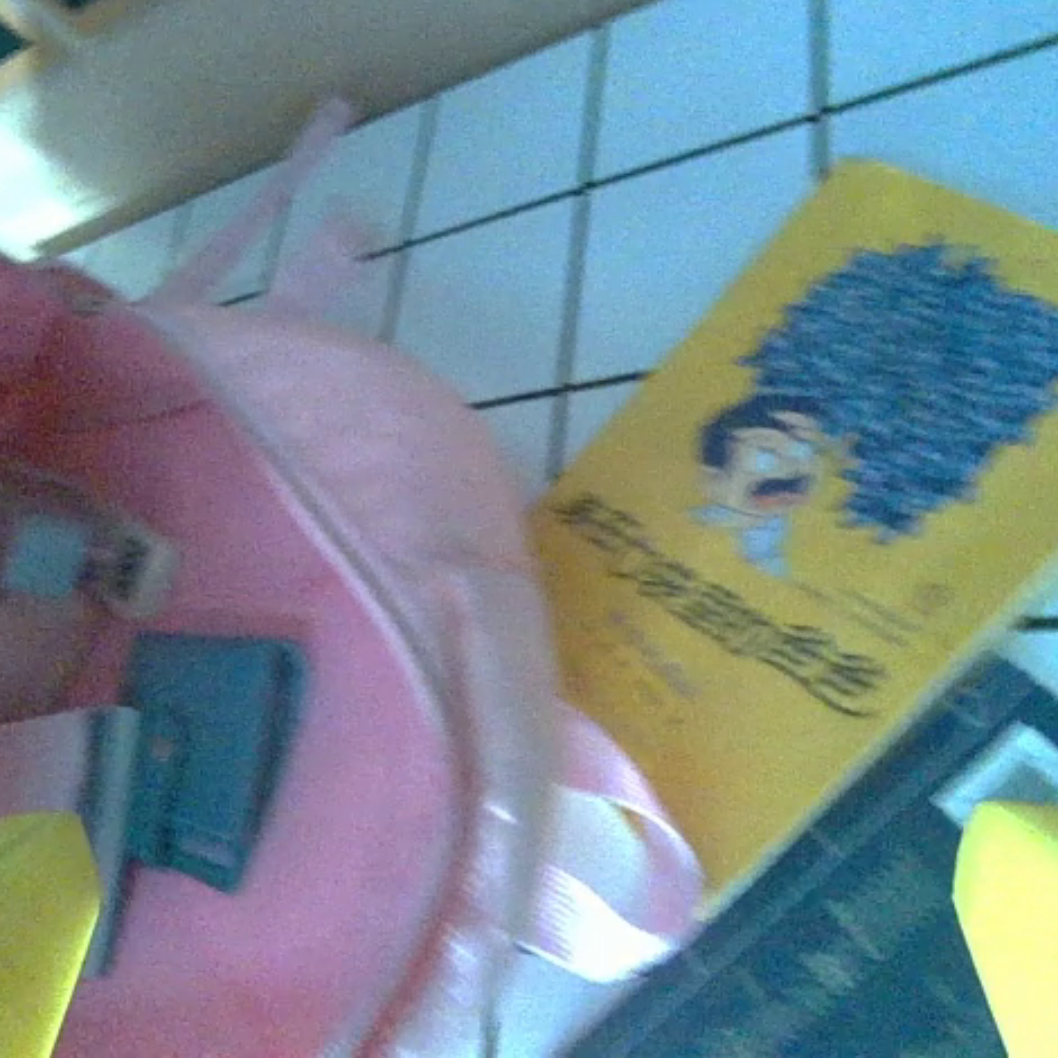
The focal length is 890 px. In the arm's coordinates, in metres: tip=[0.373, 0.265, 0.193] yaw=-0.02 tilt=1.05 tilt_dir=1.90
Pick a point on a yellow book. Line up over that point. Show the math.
Yellow book: pixel (865, 496)
Where the gripper would land: (879, 933)
Gap right in the picture ≈ 0.021 m
Gap up in the picture ≈ 0.114 m
Picture right, in the arm's axes = (cos(yaw), sin(yaw)) = (cos(-0.02), sin(-0.02)) = (1.000, -0.020)
Picture up, in the arm's axes = (-sin(yaw), cos(yaw)) = (0.020, 1.000)
Move = gap right * picture right + gap up * picture up = 0.021 * (1.000, -0.020) + 0.114 * (0.020, 1.000) = (0.023, 0.114) m
New position = tip + move = (0.373, 0.265) + (0.023, 0.114) = (0.396, 0.379) m
Length of the move = sqrt(0.023^2 + 0.114^2) = 0.116 m
Lined up to begin with (within 0.02 m)? 0.116 >= 0.02, so no
